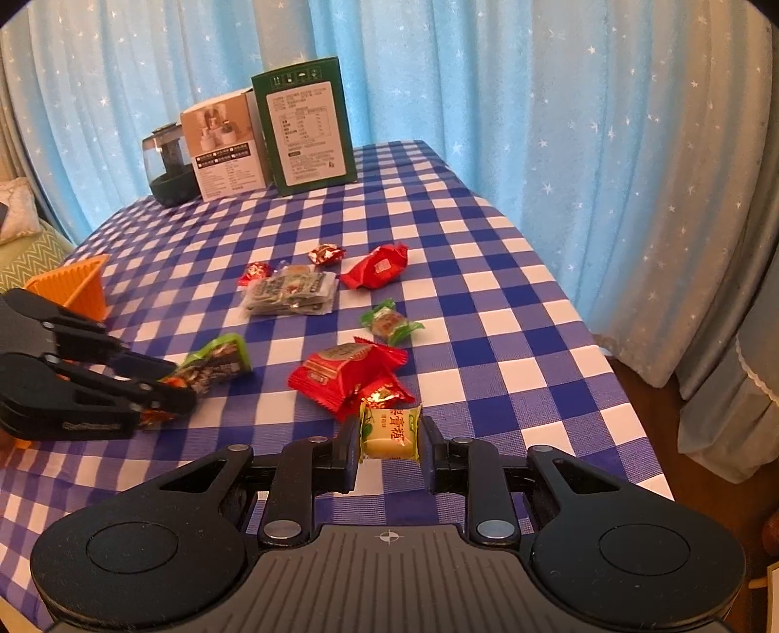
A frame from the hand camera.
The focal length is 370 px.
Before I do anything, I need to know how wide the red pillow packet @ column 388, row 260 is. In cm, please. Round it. 3 cm
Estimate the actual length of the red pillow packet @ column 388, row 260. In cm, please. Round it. 6 cm
